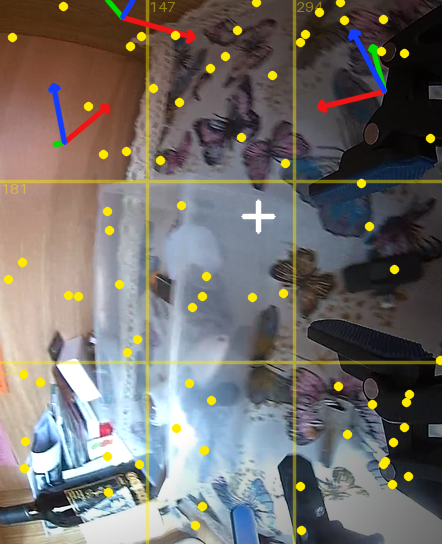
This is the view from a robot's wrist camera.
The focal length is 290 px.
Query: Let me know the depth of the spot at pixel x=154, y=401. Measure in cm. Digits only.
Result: 25.6
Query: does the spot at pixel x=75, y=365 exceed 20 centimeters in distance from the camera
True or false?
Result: True.
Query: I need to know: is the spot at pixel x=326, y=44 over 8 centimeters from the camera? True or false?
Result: True.
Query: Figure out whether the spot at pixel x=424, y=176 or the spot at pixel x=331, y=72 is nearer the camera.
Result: spot at pixel x=424, y=176
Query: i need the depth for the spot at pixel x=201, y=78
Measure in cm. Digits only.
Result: 24.3
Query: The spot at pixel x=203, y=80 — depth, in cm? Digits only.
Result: 24.0
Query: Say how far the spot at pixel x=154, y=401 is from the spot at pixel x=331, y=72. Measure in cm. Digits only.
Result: 30.0
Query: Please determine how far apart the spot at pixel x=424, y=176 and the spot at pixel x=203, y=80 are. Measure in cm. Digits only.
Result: 23.0
